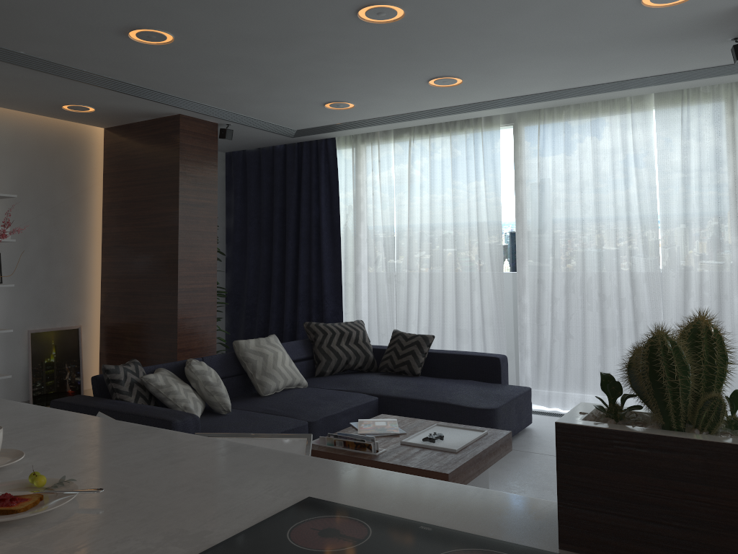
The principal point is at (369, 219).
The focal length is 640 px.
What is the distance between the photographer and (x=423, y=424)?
139 inches

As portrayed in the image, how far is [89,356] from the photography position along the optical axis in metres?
5.97

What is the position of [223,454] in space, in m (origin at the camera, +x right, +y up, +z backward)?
(-0.36, -0.58, -1.59)

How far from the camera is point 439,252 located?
6.05 metres

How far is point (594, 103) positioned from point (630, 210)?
3.08 feet

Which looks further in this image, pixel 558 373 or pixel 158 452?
pixel 558 373

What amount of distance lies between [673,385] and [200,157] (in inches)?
204

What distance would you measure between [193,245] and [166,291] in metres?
0.45

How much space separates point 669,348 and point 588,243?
14.7 ft

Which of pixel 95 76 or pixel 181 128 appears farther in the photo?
pixel 181 128

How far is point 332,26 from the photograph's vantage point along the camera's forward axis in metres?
3.54

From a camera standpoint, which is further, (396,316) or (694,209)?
(396,316)

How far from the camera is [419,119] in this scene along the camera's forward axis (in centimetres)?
579

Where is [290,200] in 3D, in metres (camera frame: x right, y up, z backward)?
(-0.85, 0.21, -6.86)

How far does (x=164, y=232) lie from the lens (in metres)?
5.54

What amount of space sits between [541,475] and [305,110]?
335 centimetres

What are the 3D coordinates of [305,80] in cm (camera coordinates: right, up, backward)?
(-46, 100, -456)

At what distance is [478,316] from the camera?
5.81 m

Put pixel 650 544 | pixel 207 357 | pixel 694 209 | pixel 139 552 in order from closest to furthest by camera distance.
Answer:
pixel 650 544 → pixel 139 552 → pixel 207 357 → pixel 694 209

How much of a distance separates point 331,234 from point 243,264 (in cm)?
126

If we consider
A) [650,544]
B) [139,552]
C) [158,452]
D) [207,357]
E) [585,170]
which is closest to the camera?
[650,544]

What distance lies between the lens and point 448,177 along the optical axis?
6052 mm

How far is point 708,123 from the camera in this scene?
488cm
